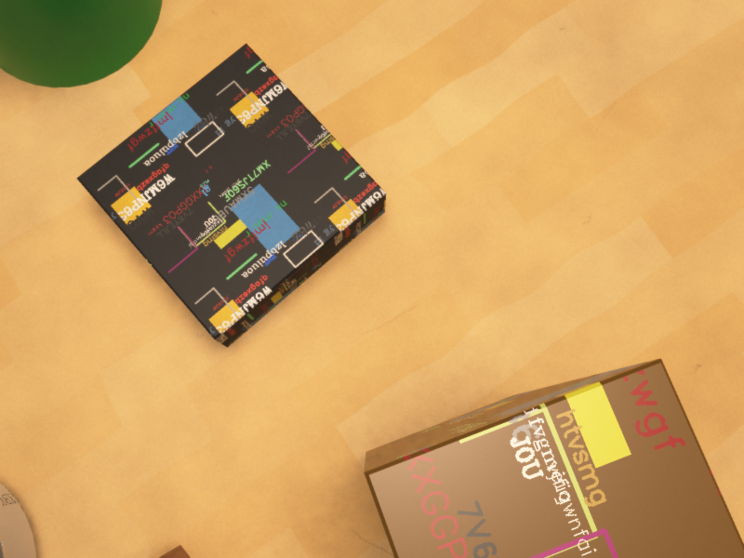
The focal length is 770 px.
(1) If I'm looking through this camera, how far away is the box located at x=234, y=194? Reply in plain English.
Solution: In camera coordinates, the box located at x=234, y=194 has a depth of 298 millimeters.
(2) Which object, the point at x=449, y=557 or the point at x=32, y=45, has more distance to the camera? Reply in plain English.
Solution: Between the point at x=32, y=45 and the point at x=449, y=557, the one that lies farther from the camera is the point at x=32, y=45.
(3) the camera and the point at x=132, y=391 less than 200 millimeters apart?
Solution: No.
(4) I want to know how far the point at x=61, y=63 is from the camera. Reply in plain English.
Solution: The camera is separated from the point at x=61, y=63 by 317 millimeters.
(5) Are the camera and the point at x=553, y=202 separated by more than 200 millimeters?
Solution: Yes.
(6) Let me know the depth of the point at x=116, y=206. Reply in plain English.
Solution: The z-distance from the camera to the point at x=116, y=206 is 297 millimeters.
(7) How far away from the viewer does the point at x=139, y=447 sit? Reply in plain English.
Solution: From the lens, the point at x=139, y=447 is about 307 millimeters away.
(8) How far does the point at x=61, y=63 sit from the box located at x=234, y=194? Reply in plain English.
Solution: The distance separating the box located at x=234, y=194 and the point at x=61, y=63 is roughly 95 millimeters.
